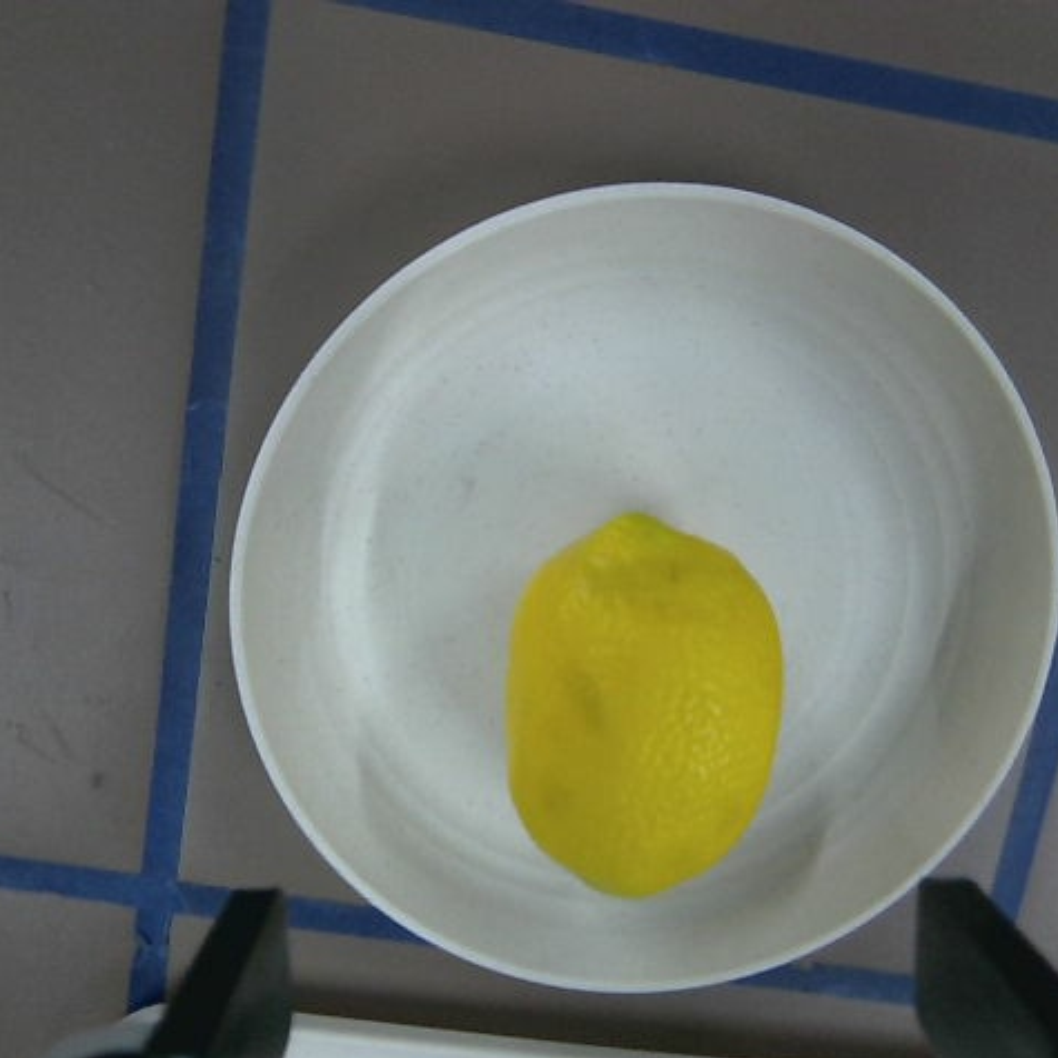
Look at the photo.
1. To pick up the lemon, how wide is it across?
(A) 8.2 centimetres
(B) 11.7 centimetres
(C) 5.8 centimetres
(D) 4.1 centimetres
(C) 5.8 centimetres
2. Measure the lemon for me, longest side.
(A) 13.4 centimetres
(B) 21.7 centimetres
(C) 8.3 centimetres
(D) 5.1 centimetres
(C) 8.3 centimetres
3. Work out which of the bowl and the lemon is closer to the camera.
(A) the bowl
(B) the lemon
(B) the lemon
